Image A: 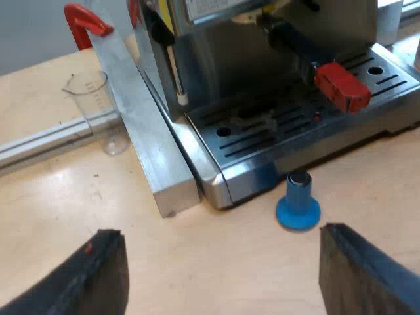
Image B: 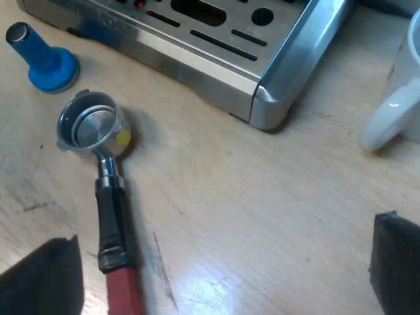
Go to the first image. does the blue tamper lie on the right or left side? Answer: right
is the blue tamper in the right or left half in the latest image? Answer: left
